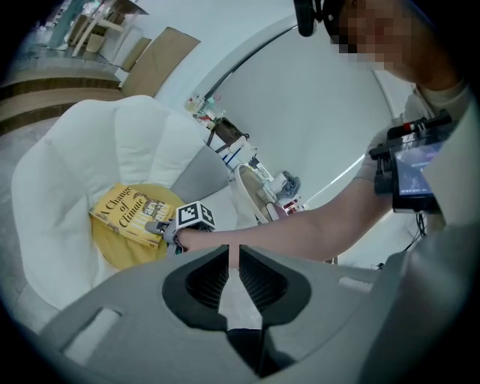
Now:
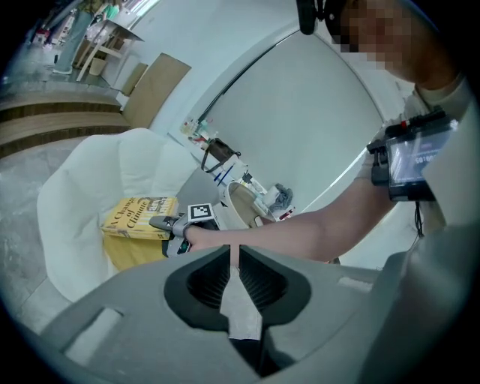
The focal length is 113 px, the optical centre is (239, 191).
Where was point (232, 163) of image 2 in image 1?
[239, 145]
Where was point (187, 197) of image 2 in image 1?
[192, 178]
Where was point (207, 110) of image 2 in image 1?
[215, 87]
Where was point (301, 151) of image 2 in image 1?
[312, 139]
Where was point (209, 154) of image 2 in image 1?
[215, 134]
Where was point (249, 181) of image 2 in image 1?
[255, 166]
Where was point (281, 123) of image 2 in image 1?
[294, 107]
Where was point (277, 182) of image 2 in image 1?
[285, 169]
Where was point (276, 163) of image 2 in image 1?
[285, 149]
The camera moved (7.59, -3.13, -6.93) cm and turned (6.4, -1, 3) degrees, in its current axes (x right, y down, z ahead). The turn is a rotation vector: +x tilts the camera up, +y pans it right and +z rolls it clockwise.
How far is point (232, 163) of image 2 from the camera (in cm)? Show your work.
In image 1: (239, 145)
Lens distortion: small
Corrected for the turn = (239, 145) rotated by (-6.4, 1, -3) degrees = (239, 159)
Parallax in x = 239 − 232 = 7 px, too small to triangulate
Depth ≈ 112.2 cm
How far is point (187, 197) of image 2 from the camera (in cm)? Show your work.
In image 1: (192, 178)
Lens distortion: small
Corrected for the turn = (192, 178) rotated by (-6.4, 1, -3) degrees = (194, 193)
Parallax in x = 194 − 187 = 7 px, too small to triangulate
Depth ≈ 64.3 cm
